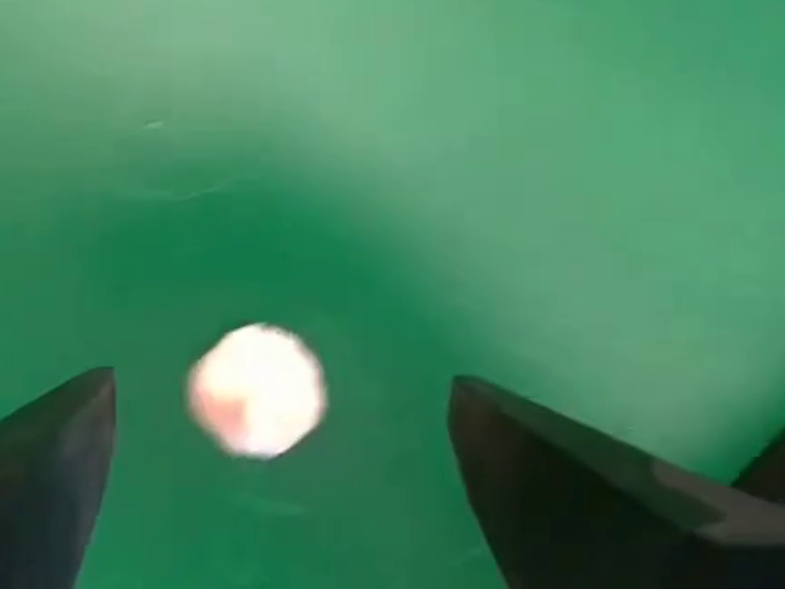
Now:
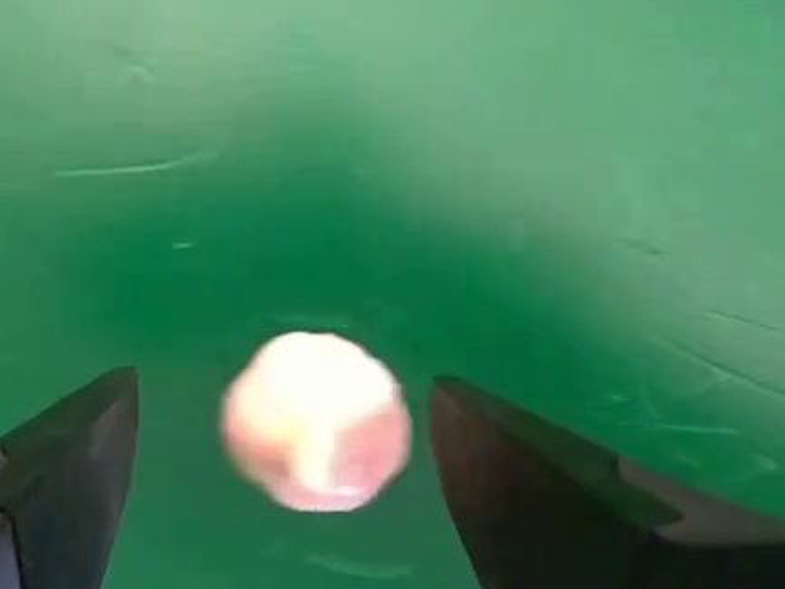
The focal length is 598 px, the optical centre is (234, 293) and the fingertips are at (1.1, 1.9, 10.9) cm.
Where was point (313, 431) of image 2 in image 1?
[255, 401]
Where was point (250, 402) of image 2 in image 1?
[211, 377]
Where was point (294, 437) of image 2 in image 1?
[240, 405]
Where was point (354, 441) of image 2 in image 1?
[283, 409]
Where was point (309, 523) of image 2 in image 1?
[244, 471]
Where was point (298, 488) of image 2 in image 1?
[238, 444]
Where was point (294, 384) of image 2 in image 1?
[247, 364]
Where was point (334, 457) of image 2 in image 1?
[268, 421]
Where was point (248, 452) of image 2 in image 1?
[205, 415]
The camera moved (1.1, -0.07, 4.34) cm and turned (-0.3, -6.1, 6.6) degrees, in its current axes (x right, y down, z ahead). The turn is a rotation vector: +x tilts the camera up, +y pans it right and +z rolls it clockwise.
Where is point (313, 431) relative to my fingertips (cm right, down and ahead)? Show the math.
In image 1: (255, 401)
Lens distortion: small
With the camera's turn undone = (255, 401) rotated by (0.3, 6.1, -6.6) degrees = (331, 392)
Shift in y = 392 - 431 = -39 px
Pixels from centre = 392 - 293 = 99 px
Depth = (focal length * move down - pixels from centre * move ahead) / shift = (598 * (-0.07) - 99 * 4.34) / (-39) = (-41.86 - 429.66) / (-39) = -471.52 / (-39) = 12.1 cm
Right of the camera = (x - centre x) * depth / focal length = (313 - 234) * 12.1 / 598 = 1.6 cm
Down from the camera = (y - centre y) * depth / focal length = (431 - 293) * 12.1 / 598 = 2.8 cm
From the fingertips = (right, down, depth) - fingertips = (1.6, 2.8, 12.1) - (1.1, 1.9, 10.9) = (0.5, 0.9, 1.2) cm
Between the fingers? maybe
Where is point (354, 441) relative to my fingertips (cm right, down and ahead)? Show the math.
In image 1: (283, 409)
Lens distortion: small
With the camera's turn undone = (283, 409) rotated by (0.3, 6.1, -6.6) degrees = (361, 397)
Shift in y = 397 - 441 = -44 px
Pixels from centre = 397 - 293 = 104 px
Depth = (focal length * move down - pixels from centre * move ahead) / shift = (598 * (-0.07) - 104 * 4.34) / (-44) = (-41.86 - 451.36) / (-44) = -493.22 / (-44) = 11.2 cm
Right of the camera = (x - centre x) * depth / focal length = (354 - 234) * 11.2 / 598 = 2.2 cm
Down from the camera = (y - centre y) * depth / focal length = (441 - 293) * 11.2 / 598 = 2.8 cm
From the fingertips = (right, down, depth) - fingertips = (2.2, 2.8, 11.2) - (1.1, 1.9, 10.9) = (1.1, 0.9, 0.3) cm
Between the fingers? yes
